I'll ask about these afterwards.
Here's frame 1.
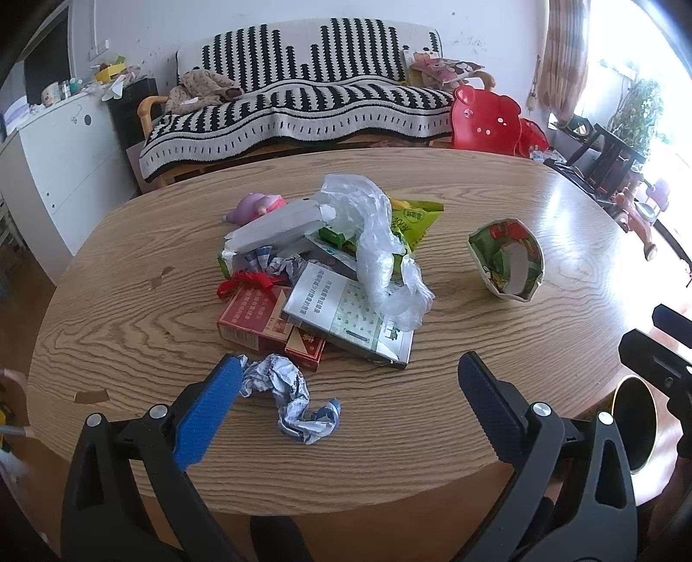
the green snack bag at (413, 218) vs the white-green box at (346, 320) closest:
white-green box
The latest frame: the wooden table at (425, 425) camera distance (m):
0.166
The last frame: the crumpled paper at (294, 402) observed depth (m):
0.159
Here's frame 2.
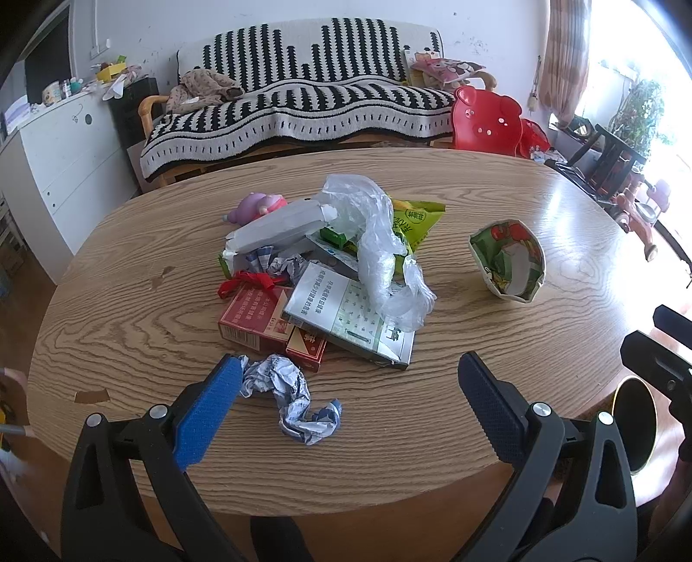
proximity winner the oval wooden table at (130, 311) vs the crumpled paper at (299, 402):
crumpled paper
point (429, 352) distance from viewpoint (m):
0.207
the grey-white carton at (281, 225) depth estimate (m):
0.227
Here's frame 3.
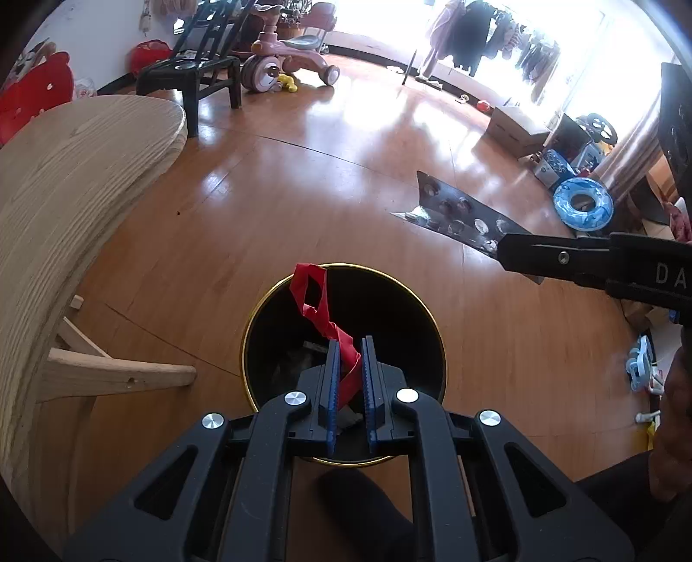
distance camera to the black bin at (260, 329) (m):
0.295
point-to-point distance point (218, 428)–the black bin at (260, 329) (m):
0.245
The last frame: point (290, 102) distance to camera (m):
1.098
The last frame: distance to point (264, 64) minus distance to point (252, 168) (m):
0.197
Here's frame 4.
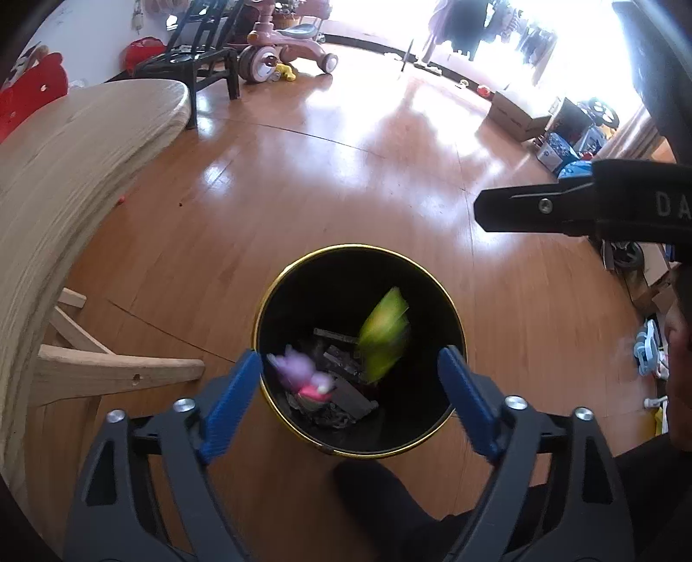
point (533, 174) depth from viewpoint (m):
1.255
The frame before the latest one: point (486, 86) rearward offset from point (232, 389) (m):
1.494
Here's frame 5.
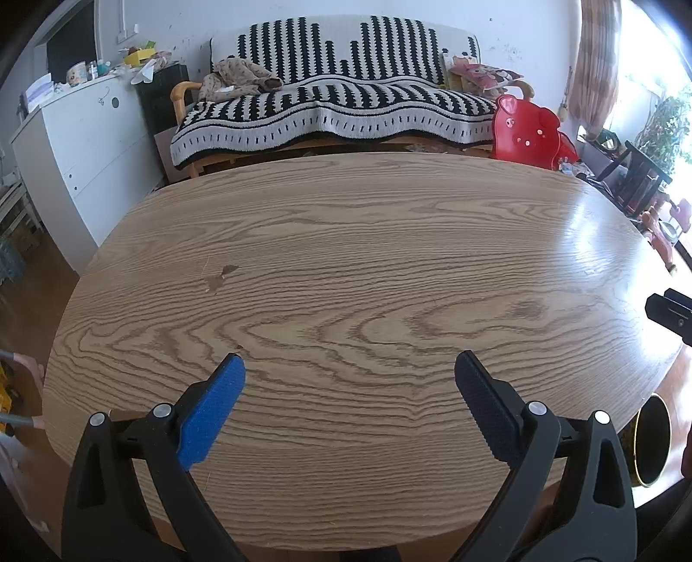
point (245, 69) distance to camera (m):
0.961
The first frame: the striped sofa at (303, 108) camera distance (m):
0.865
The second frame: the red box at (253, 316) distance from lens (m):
0.199
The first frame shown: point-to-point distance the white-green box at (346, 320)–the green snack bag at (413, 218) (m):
0.118
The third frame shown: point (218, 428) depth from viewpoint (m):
0.060
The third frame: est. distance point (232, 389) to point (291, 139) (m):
0.875
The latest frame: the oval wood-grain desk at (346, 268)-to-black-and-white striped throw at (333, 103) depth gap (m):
0.573
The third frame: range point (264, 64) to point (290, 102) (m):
0.275
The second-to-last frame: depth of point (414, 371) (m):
0.380
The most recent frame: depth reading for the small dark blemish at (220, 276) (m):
0.264
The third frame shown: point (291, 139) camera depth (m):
0.899
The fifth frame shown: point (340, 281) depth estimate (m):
0.257
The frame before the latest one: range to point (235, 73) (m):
0.810
